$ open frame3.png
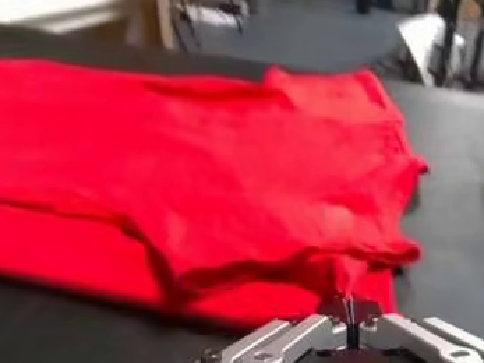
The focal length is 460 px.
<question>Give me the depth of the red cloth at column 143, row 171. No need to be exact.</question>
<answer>About 352 mm.</answer>
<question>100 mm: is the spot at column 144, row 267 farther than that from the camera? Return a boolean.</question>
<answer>true</answer>
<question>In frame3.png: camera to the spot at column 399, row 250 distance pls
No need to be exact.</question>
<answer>Depth: 256 mm.</answer>
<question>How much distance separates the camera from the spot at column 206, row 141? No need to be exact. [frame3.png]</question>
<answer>I'd say 397 mm.</answer>
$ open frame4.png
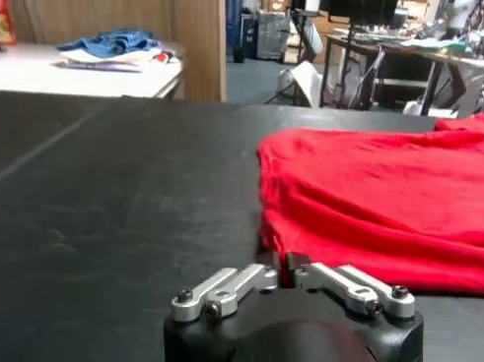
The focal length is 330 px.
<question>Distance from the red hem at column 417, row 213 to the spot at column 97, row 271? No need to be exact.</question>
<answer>approx 272 mm</answer>
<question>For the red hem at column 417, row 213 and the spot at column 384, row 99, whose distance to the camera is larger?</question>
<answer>My answer is the spot at column 384, row 99.</answer>
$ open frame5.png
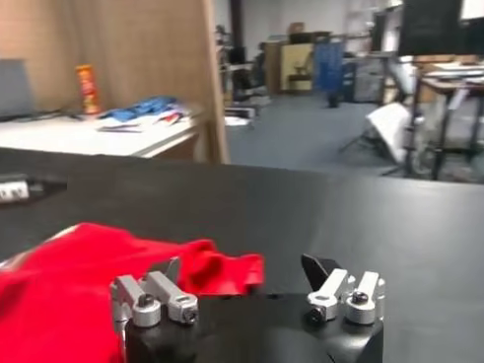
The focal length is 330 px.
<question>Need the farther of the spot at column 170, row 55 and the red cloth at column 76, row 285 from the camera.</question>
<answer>The spot at column 170, row 55 is further away.</answer>
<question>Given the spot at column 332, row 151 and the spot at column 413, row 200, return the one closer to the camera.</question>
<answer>The spot at column 413, row 200 is the nearer one.</answer>
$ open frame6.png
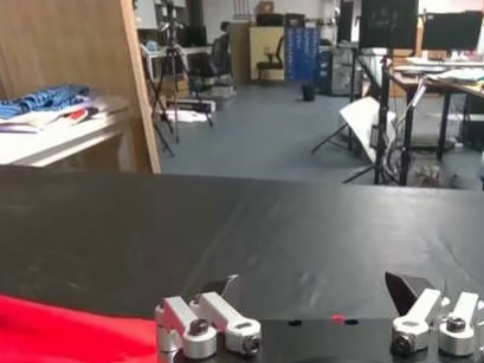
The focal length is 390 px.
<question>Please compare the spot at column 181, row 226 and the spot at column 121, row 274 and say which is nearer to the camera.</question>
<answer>That would be the spot at column 121, row 274.</answer>
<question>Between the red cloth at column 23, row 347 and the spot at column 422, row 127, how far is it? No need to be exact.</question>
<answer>My estimate is 4080 mm.</answer>
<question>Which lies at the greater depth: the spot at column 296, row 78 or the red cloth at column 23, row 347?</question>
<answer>The spot at column 296, row 78 is further.</answer>
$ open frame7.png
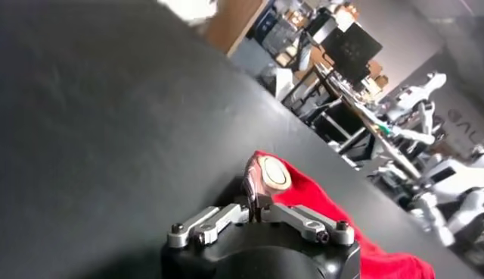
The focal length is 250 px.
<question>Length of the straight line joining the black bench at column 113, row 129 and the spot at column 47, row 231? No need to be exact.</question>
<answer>approx 95 mm</answer>
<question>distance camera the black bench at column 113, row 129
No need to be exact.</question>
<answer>About 205 mm from the camera.</answer>
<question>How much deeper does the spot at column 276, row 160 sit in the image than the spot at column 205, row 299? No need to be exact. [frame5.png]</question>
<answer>By about 3113 mm.</answer>
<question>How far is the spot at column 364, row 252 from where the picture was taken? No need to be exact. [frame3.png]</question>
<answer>I'd say 252 mm.</answer>
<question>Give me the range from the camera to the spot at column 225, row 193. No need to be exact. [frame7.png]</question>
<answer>Roughly 246 mm from the viewpoint.</answer>
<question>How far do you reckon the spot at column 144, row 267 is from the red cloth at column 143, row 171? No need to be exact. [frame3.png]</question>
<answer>I get 104 mm.</answer>
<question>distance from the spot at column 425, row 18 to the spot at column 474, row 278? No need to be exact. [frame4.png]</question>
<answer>Estimated: 7016 mm.</answer>
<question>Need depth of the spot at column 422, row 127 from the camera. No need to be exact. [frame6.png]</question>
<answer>Looks like 3790 mm.</answer>
